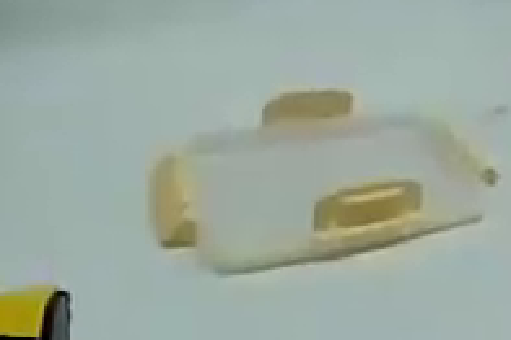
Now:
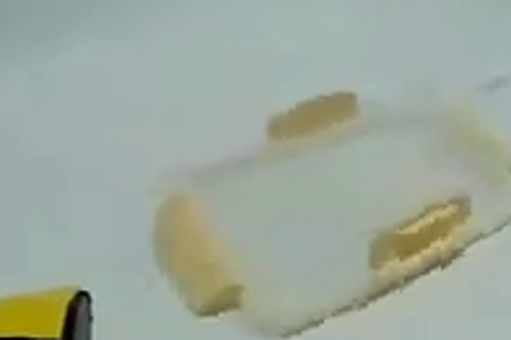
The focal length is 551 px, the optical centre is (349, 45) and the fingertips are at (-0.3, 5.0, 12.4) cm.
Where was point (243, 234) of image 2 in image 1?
[213, 190]
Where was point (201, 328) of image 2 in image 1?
[162, 257]
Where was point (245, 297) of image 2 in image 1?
[200, 236]
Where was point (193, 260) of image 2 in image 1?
[168, 205]
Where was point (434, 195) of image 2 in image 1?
[384, 178]
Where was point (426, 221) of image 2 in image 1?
[371, 197]
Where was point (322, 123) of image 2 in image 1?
[314, 115]
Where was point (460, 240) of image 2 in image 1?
[414, 226]
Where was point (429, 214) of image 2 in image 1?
[375, 190]
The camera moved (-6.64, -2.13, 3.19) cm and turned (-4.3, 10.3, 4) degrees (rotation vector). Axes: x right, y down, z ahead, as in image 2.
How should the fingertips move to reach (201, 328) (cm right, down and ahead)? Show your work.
In image 1: (162, 257)
Lens distortion: large, but it has little effect on this depth
Without the rotation = (162, 257) rotated by (4.3, -10.3, -4) degrees = (65, 242)
Shift in x = 65 − 201 = -136 px
Pixels from centre = 65 − 349 = -284 px
Depth = (focal length × move right − pixels from centre × move ahead) ÷ shift = (551 × (-6.64) − (-284) × 3.19) ÷ (-136) = (-3658.64 − (-905.96)) ÷ (-136) = -2752.68 ÷ (-136) = 20.2 cm
Right of the camera ≈ -6.2 cm
Down from the camera ≈ 11.8 cm
From the fingertips = (right, down, depth) − fingertips = (-6.2, 11.8, 20.2) − (-0.3, 5.0, 12.4) = (-5.9, 6.8, 7.8) cm
Is that point where the fingertips would close? no
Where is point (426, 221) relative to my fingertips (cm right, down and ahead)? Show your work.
In image 1: (371, 197)
Lens distortion: small
Without the rotation = (371, 197) rotated by (4.3, -10.3, -4) degrees = (281, 156)
Shift in x = 281 − 426 = -145 px
Pixels from centre = 281 − 349 = -68 px
Depth = (focal length × move right − pixels from centre × move ahead) ÷ shift = (551 × (-6.64) − (-68) × 3.19) ÷ (-145) = (-3658.64 − (-216.92)) ÷ (-145) = -3441.72 ÷ (-145) = 23.7 cm
Right of the camera ≈ 3.5 cm
Down from the camera ≈ 7.9 cm
From the fingertips = (right, down, depth) − fingertips = (3.5, 7.9, 23.7) − (-0.3, 5.0, 12.4) = (3.8, 2.9, 11.3) cm
Is that point where the fingertips would close? no
